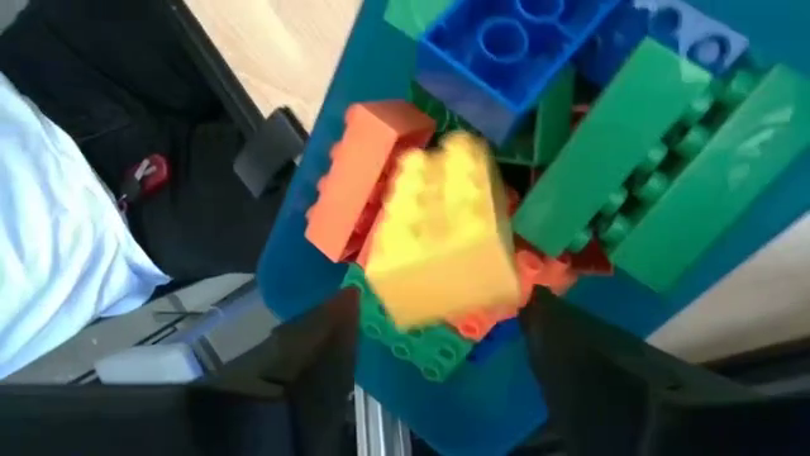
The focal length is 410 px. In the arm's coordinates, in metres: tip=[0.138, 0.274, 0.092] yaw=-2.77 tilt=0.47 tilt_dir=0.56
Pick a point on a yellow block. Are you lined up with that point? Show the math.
Yellow block: at (439, 266)
Going straight down, the gripper lands at: (446, 300)
Gap right in the picture ≈ -0.001 m
Gap up in the picture ≈ 0.012 m
Picture right, in the arm's axes = (cos(yaw), sin(yaw)) = (cos(-2.77), sin(-2.77)) = (-0.932, -0.363)
Picture up, in the arm's axes = (-sin(yaw), cos(yaw)) = (0.363, -0.932)
Move = gap right × picture right + gap up × picture up = -0.001 × (-0.932, -0.363) + 0.012 × (0.363, -0.932) = (0.005, -0.011) m
Target = tip + move = (0.138, 0.274) + (0.005, -0.011) = (0.143, 0.263) m
Length of the move = √(0.005² + (-0.011)²) = 0.012 m
Lined up (within 0.02 m)? 0.012 < 0.02, so yes
